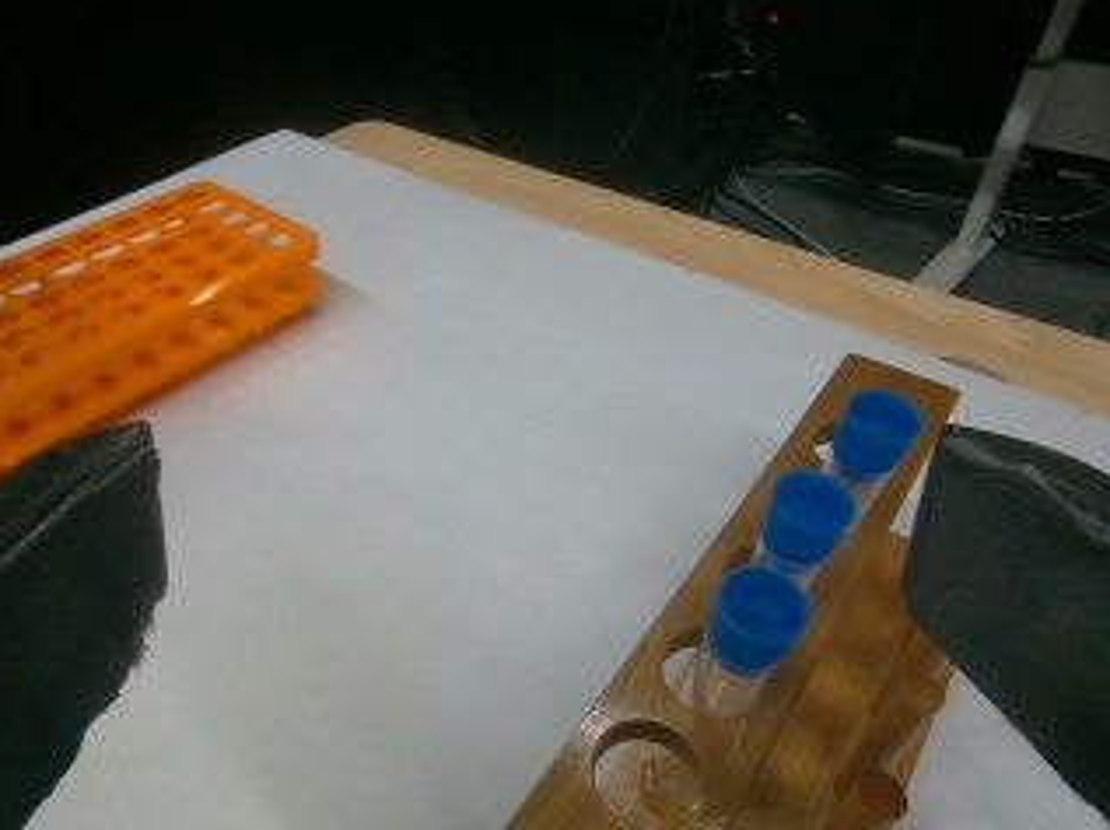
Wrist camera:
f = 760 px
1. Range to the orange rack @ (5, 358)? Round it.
The orange rack @ (5, 358) sits about 35 centimeters away.
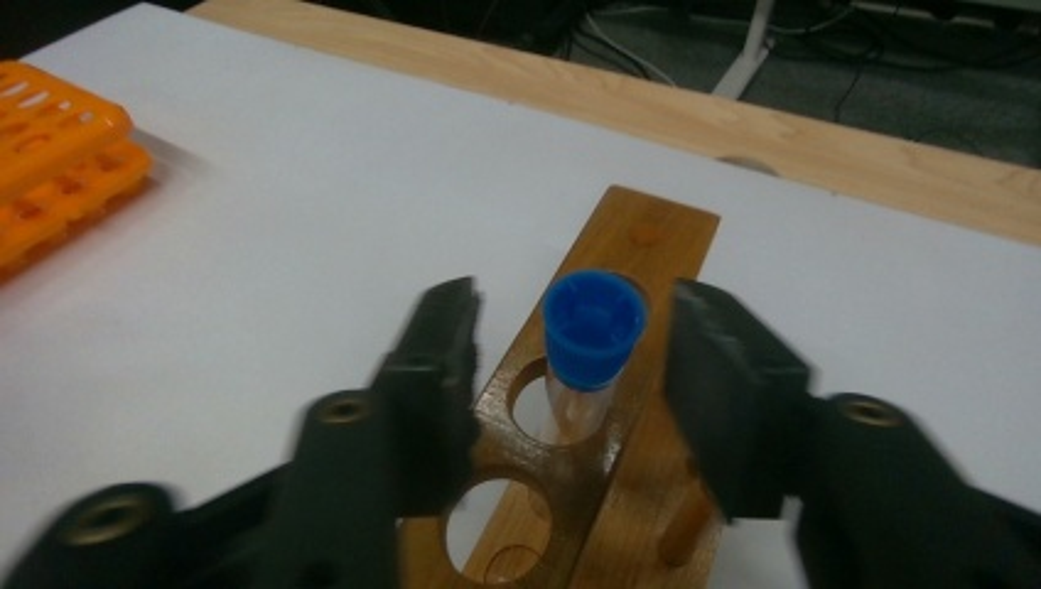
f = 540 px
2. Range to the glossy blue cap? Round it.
The glossy blue cap sits about 9 centimeters away.
